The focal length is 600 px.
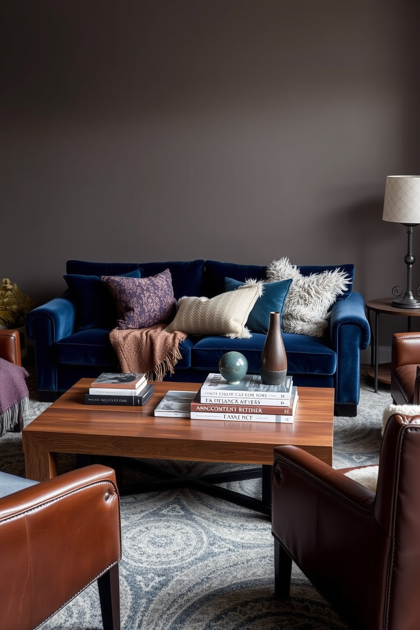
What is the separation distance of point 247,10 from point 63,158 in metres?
1.77

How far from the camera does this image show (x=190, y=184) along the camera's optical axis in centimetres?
461

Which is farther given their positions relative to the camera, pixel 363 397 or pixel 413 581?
pixel 363 397

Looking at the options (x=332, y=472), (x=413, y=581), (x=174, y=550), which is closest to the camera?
(x=413, y=581)

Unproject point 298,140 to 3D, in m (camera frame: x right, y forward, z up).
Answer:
(0.66, 4.44, 1.30)

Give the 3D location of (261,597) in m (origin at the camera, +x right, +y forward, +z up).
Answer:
(0.16, 1.89, -0.90)

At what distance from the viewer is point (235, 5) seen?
4.33 metres

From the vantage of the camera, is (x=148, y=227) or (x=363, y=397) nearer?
(x=363, y=397)

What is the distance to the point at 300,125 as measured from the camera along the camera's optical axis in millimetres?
4418

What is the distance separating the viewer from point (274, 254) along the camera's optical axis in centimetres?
460

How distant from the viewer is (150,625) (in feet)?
5.79

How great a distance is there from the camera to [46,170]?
15.5ft

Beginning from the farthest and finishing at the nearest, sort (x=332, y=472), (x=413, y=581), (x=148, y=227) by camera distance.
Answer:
(x=148, y=227), (x=332, y=472), (x=413, y=581)

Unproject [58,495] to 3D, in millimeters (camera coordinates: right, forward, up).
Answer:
(-362, 1422, -432)

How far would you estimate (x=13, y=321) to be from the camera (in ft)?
15.0

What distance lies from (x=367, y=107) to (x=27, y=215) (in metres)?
2.75

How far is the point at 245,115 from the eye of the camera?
4.46 meters

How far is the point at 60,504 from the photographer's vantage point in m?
1.42

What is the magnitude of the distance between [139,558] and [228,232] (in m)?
2.96

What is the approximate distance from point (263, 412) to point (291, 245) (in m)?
2.47

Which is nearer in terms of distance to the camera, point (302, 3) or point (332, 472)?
point (332, 472)

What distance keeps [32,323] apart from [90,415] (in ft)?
4.77

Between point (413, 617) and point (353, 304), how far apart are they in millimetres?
2573
